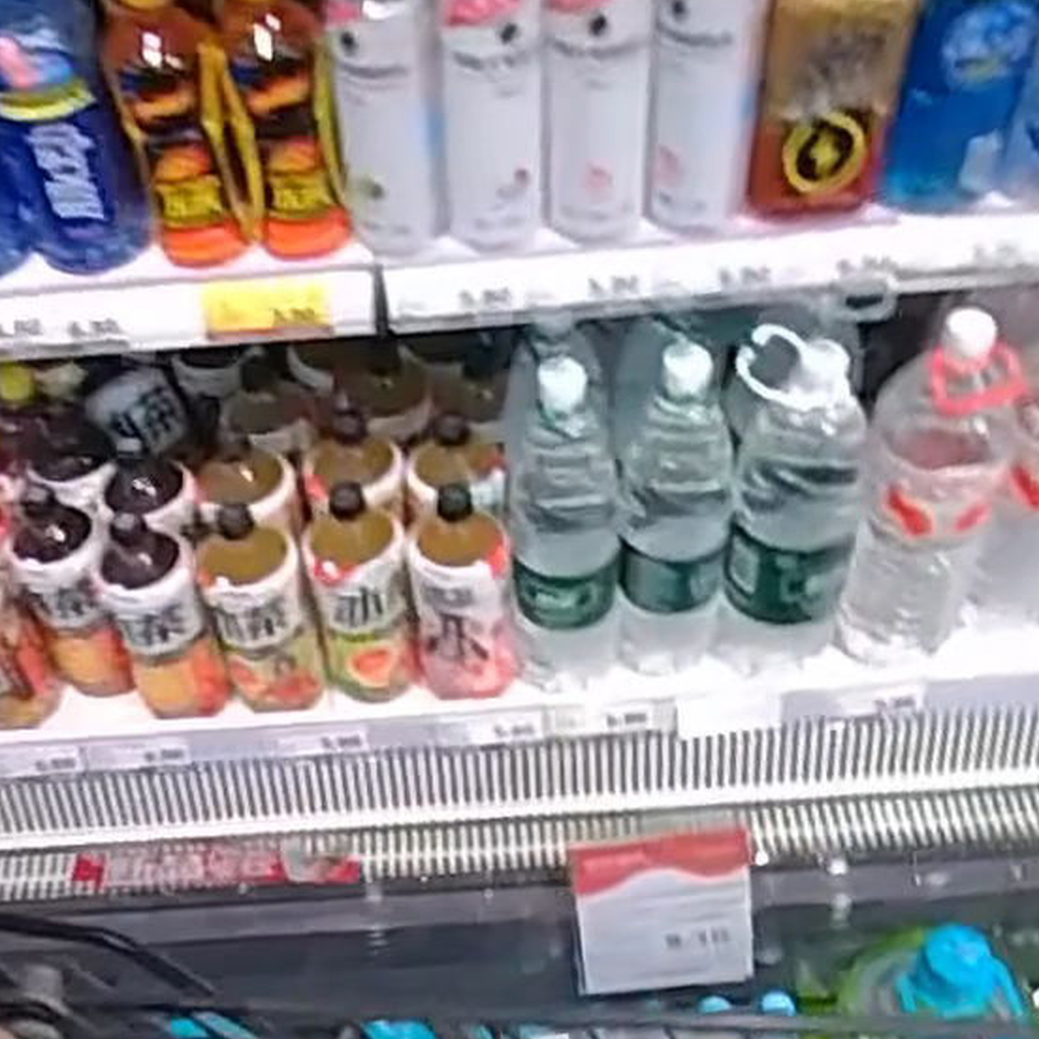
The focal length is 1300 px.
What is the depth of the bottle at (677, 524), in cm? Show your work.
Opposite edges: (677, 336), (677, 670)
Actual span ~ 27.0 cm
Apparent span = 670 - 336 = 334 px
Distance from the camera = focal length * actual span / apparent span = 1300 * 27.0 / 334 = 105.1 cm
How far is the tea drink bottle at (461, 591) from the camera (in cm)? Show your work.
Opposite edges: (452, 482), (470, 700)
Actual span ~ 18.1 cm
Apparent span = sqrt((470 - 452)**2 + (700 - 482)**2) = 219 px
Distance from the camera = focal length * actual span / apparent span = 1300 * 18.1 / 219 = 107.4 cm
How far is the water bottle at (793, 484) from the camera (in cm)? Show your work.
Opposite edges: (815, 336), (779, 667)
Actual span ~ 26.8 cm
Apparent span = sqrt((815 - 779)**2 + (667 - 336)**2) = 333 px
Distance from the camera = focal length * actual span / apparent span = 1300 * 26.8 / 333 = 104.6 cm
